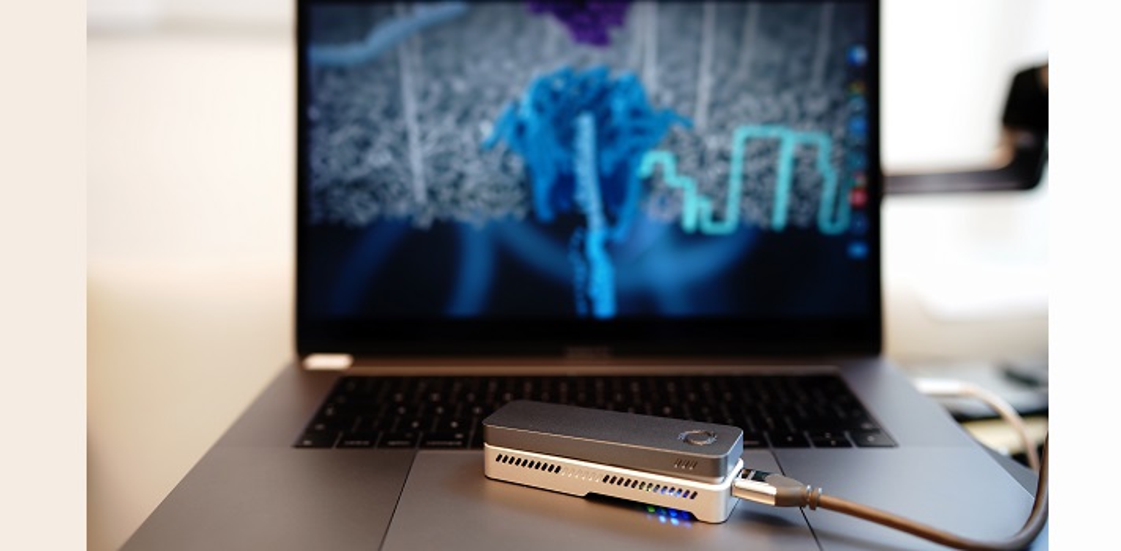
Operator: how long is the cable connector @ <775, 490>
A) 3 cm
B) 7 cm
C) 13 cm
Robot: A
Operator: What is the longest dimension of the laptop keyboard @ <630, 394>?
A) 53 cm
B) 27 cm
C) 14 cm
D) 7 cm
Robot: B
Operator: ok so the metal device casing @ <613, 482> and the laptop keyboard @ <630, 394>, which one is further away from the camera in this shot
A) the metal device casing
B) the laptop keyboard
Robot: B
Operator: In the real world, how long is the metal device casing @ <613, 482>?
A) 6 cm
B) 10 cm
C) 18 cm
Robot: B
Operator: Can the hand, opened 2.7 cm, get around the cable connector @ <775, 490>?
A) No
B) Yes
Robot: B
